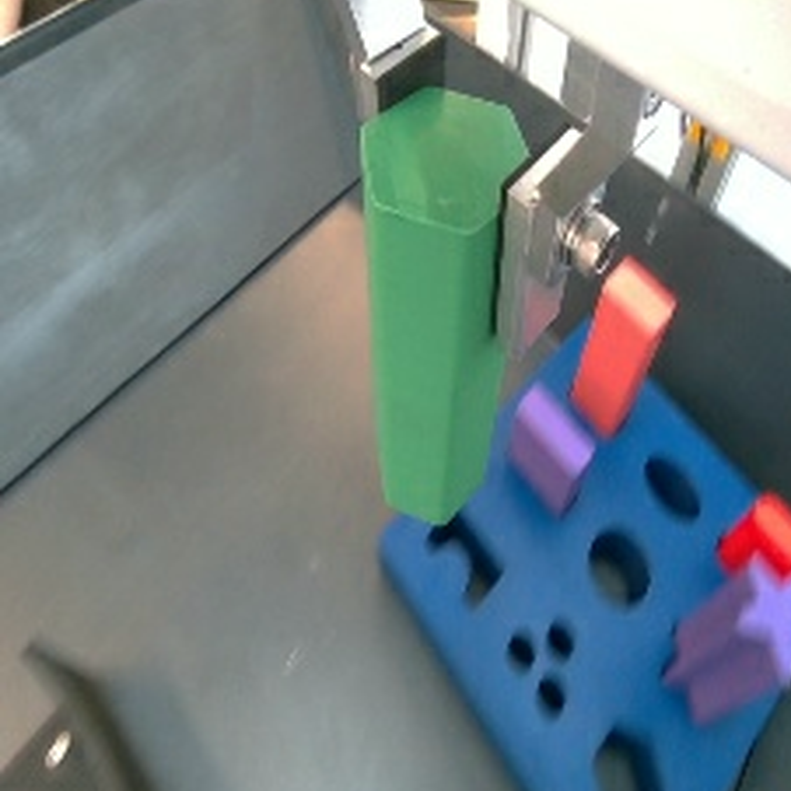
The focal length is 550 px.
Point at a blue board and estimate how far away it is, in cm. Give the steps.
Position in the image: (558, 635)
Endpoints: (467, 699), (716, 543)
Apparent size = √((716 - 467)² + (699 - 543)²) = 294 px
Actual size ≈ 19.4 cm
Depth = focal length · actual size / apparent size = 550 · 19.4 / 294 = 36.3 cm
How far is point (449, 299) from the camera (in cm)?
11.9
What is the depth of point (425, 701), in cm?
38.3
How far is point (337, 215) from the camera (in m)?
0.578
